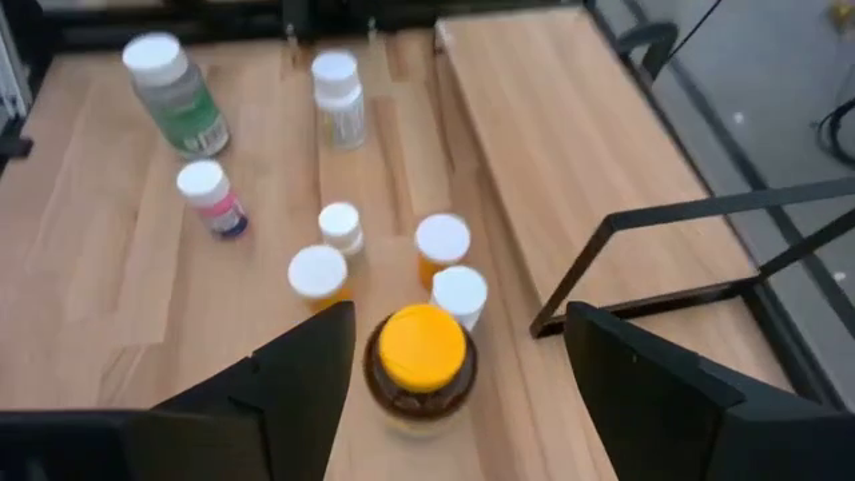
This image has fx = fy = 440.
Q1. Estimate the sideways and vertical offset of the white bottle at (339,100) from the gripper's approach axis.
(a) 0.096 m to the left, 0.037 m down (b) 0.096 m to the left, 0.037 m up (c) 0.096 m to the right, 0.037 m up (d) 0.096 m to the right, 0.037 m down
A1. b

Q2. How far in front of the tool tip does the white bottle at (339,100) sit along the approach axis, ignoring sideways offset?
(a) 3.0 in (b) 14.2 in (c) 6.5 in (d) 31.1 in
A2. b

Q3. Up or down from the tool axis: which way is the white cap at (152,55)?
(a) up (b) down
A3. a

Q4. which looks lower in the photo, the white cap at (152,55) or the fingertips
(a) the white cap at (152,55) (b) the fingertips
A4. b

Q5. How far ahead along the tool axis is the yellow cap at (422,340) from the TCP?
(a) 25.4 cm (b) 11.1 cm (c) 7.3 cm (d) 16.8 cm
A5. b

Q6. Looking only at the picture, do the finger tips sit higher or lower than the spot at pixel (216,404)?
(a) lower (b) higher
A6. b

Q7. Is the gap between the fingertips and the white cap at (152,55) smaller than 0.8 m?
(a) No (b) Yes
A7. b

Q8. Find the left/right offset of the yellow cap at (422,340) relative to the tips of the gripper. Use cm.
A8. 1.2 cm to the left

